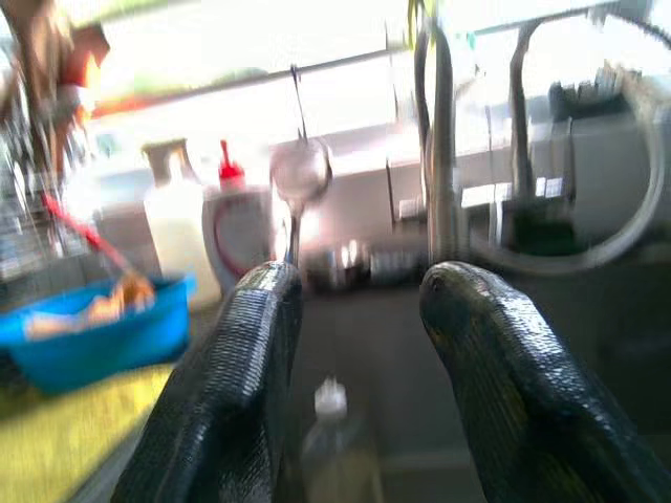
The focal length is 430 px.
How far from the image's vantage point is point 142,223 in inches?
21.38

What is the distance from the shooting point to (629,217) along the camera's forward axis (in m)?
0.488

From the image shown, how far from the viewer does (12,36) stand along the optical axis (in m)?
0.436

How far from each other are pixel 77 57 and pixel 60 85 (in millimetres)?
42

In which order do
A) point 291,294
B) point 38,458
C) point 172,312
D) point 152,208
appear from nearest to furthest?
point 291,294
point 38,458
point 172,312
point 152,208

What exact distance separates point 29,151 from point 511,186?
540mm

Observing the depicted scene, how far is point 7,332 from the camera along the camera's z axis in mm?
355

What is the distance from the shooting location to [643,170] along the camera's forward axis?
1.562ft

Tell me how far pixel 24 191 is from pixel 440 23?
460 millimetres

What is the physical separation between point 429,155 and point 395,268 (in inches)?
8.20

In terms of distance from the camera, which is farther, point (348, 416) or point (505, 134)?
point (505, 134)

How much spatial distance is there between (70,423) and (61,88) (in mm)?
356

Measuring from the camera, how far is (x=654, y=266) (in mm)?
434

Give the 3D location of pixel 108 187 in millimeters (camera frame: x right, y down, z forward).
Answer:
(-299, -83, 546)

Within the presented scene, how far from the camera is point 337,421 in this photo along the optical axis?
15.78 inches

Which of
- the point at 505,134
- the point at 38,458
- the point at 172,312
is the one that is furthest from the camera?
the point at 505,134

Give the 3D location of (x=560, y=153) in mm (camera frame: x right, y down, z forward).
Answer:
(251, -111, 478)

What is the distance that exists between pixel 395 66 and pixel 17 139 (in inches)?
17.64

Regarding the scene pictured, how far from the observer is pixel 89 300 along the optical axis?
1.459 ft

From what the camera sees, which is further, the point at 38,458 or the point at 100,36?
the point at 100,36

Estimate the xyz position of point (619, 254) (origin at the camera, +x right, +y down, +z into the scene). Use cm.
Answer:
(29.3, 0.3, 44.0)

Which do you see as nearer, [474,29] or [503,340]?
[503,340]

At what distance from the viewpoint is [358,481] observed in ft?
1.345
